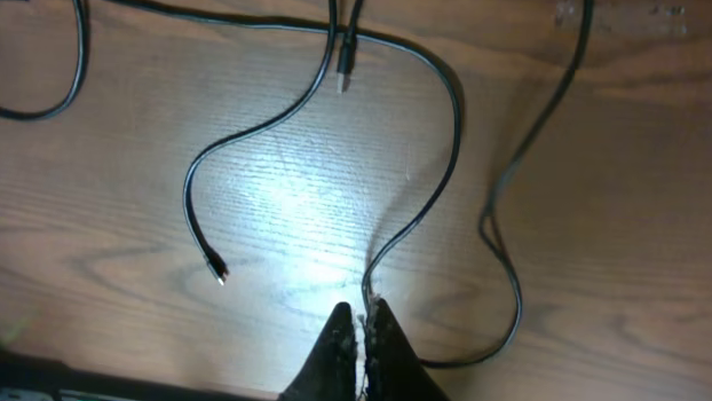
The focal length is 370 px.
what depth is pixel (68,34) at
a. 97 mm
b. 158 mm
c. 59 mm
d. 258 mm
d
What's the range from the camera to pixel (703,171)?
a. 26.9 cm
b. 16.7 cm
a
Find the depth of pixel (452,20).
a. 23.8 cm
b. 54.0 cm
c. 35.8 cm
a
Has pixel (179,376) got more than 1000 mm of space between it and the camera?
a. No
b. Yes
a
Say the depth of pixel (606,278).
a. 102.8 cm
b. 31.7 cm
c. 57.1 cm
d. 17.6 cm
b
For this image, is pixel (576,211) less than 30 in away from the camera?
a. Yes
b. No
a
